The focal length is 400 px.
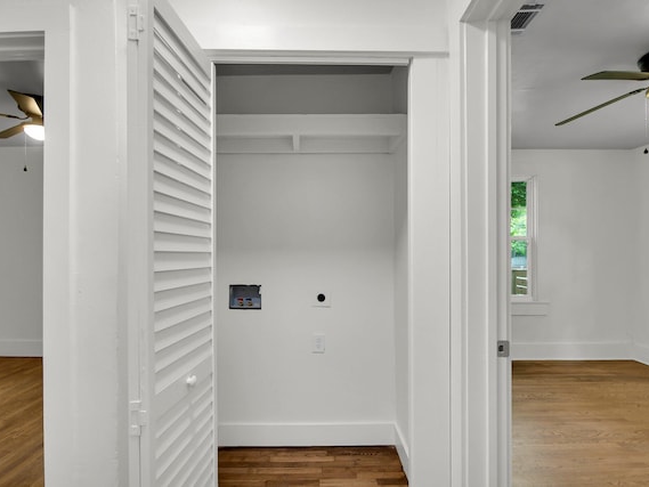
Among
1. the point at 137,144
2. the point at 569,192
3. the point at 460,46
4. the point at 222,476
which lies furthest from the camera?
the point at 569,192

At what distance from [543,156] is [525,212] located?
66 centimetres

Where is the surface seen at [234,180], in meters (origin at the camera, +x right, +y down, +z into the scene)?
(-0.57, -0.40, 2.52)

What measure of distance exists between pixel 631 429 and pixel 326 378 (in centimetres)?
225

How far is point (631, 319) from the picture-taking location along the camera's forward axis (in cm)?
471

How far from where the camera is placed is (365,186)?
8.31ft

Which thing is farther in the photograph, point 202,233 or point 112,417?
point 202,233

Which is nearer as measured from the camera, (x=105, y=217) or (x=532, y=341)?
(x=105, y=217)

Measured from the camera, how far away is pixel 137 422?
3.31ft

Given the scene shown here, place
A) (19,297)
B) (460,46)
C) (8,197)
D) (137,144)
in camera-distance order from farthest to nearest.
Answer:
(19,297)
(8,197)
(460,46)
(137,144)

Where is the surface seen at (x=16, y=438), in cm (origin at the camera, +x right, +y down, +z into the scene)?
(-161, 102, 205)

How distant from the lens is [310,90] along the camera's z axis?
2.58 metres

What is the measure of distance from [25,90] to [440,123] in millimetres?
2734

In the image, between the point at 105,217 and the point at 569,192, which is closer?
the point at 105,217

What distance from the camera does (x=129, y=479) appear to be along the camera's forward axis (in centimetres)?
101

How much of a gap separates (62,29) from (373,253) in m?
1.90

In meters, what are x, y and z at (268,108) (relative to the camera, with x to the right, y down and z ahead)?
(-0.36, -0.87, 2.57)

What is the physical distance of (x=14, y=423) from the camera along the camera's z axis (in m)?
2.15

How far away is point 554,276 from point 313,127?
3.80m

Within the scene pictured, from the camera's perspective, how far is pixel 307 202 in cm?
253

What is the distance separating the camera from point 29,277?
3728 mm

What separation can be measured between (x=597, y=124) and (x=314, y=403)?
3.52 m

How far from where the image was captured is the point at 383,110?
2.58 metres
